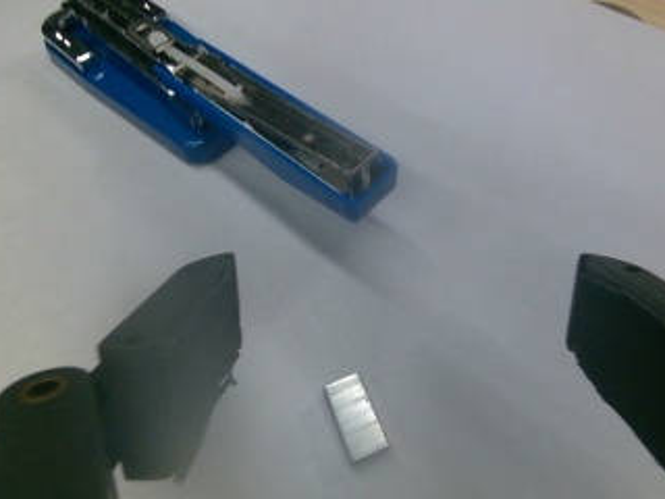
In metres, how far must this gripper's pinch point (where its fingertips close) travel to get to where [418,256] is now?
0.062

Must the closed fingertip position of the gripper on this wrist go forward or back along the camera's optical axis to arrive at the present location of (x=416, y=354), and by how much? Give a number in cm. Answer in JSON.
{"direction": "forward", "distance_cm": 4.1}

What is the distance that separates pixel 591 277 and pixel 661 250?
10.6 centimetres

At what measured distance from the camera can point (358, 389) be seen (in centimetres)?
14.4

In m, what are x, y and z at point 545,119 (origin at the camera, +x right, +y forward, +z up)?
(0.098, 0.200, 0.060)

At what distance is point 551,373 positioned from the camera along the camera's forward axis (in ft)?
0.474

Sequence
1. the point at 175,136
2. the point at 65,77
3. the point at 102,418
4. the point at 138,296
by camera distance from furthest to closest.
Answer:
1. the point at 65,77
2. the point at 175,136
3. the point at 138,296
4. the point at 102,418

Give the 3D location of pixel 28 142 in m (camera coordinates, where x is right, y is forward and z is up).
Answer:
(-0.142, 0.220, 0.050)

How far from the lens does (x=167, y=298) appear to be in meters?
0.081

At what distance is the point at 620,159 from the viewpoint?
0.185 m

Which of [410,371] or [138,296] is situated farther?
[138,296]

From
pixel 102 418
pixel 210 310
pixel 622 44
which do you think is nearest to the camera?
pixel 102 418

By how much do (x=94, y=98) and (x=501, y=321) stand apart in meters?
0.218

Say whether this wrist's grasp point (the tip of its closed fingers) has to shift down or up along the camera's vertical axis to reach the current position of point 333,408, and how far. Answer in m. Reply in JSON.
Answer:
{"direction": "down", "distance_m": 0.044}

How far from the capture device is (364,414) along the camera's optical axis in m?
0.140

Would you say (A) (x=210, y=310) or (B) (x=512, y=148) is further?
(B) (x=512, y=148)

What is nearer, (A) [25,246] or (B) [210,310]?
(B) [210,310]

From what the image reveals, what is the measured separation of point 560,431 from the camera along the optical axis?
5.34 inches

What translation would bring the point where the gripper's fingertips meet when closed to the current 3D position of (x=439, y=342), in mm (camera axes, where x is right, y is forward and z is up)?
(21, 42, -26)

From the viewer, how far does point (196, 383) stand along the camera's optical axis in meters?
0.076

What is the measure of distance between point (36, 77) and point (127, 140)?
0.249 ft

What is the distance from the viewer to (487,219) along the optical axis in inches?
6.97

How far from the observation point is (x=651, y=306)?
72 mm

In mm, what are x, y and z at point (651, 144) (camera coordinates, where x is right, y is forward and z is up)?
(140, 188, 46)

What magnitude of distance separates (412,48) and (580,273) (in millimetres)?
180

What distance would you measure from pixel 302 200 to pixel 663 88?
0.592 ft

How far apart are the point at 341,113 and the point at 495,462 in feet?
0.519
